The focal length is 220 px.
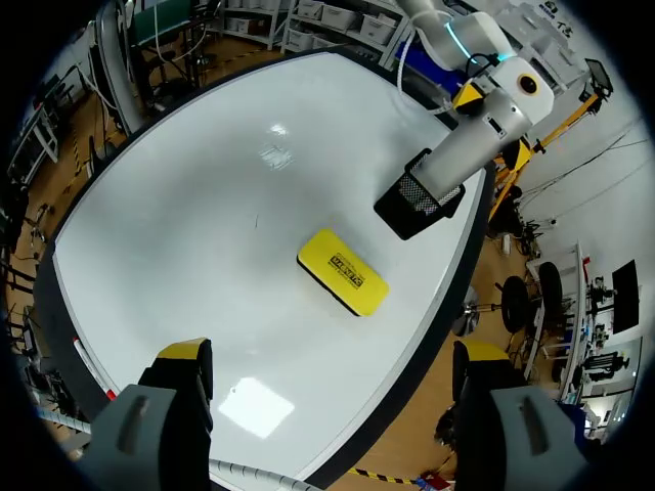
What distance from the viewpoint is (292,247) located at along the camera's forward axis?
10.32 inches

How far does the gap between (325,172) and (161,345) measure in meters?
0.330

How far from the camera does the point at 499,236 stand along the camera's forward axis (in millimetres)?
1452

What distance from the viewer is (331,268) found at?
9.49 inches

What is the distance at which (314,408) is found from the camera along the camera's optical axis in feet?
0.688

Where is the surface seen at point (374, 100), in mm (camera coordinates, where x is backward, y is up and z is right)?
(-406, 347, 95)

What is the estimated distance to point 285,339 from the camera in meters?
0.228

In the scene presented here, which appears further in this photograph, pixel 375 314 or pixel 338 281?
pixel 375 314

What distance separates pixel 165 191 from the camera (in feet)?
0.764

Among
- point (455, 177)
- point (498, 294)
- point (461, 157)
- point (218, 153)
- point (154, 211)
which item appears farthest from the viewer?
point (498, 294)

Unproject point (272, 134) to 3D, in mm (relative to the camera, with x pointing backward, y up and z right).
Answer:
(-305, 188, -97)

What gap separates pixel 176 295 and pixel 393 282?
11.08 inches

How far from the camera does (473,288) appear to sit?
1303 millimetres

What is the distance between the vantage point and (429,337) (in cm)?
27.8

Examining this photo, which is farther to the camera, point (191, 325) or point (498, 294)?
point (498, 294)

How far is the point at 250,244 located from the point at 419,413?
1398mm

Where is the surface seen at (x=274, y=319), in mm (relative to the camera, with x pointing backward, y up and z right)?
(-232, -79, -66)

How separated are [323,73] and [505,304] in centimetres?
123.2

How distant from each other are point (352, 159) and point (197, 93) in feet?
1.199

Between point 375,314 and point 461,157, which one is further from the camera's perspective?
point 375,314

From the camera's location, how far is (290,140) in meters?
0.309

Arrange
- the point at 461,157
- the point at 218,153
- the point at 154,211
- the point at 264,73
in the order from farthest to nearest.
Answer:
the point at 264,73 > the point at 218,153 > the point at 154,211 > the point at 461,157

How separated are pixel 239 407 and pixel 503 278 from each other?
81.94 inches
